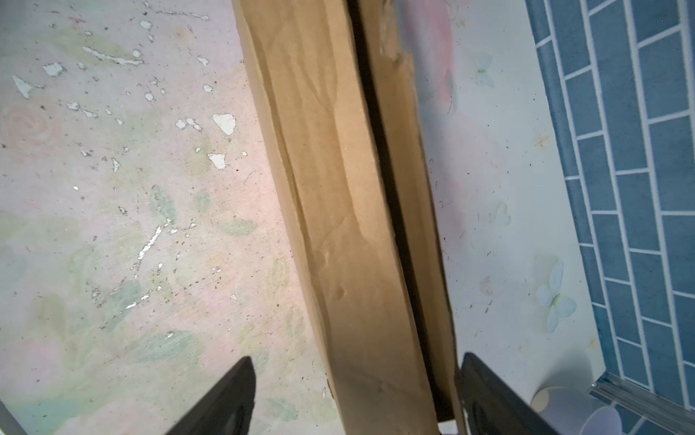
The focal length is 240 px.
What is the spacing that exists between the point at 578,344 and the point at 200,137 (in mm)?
675

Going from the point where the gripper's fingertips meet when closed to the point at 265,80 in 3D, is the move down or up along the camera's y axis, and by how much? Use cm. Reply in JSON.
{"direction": "up", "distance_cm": 10.6}

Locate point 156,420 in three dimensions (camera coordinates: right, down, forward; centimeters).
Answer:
(-18.9, 17.2, 23.4)

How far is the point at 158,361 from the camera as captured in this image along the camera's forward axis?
0.232m

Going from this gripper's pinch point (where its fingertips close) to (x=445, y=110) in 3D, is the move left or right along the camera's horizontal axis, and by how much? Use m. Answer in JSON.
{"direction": "right", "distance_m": 0.124}

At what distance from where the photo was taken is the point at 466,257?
1.162 feet

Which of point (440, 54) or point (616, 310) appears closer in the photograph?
point (440, 54)

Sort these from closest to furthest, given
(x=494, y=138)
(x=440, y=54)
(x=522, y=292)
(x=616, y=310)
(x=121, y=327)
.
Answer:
(x=121, y=327), (x=440, y=54), (x=494, y=138), (x=522, y=292), (x=616, y=310)

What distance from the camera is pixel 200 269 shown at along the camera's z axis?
0.787ft

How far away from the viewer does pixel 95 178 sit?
8.24 inches

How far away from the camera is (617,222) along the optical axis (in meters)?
0.406

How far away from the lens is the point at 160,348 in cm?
23.2

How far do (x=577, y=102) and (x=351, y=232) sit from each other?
0.495 metres

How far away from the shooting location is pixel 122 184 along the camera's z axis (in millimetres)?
216

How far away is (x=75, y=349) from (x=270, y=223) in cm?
19.0

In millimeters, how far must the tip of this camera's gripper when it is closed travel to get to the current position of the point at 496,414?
48

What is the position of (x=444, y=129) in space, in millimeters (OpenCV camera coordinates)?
(123, -123, 330)

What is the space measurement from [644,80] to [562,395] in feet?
1.449

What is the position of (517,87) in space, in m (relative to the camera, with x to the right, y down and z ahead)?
(0.248, -0.198, 0.371)

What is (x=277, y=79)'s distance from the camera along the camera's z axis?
0.099 metres

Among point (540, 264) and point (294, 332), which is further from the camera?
point (540, 264)

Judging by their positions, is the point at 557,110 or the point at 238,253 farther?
the point at 557,110

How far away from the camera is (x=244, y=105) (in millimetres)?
245

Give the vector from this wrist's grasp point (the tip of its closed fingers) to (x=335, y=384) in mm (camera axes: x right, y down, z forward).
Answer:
(-8, 20, 23)

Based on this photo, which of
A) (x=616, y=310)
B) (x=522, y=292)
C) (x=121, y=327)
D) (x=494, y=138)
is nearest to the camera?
(x=121, y=327)

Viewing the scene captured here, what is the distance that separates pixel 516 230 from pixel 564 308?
0.185 metres

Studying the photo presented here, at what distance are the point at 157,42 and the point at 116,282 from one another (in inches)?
8.03
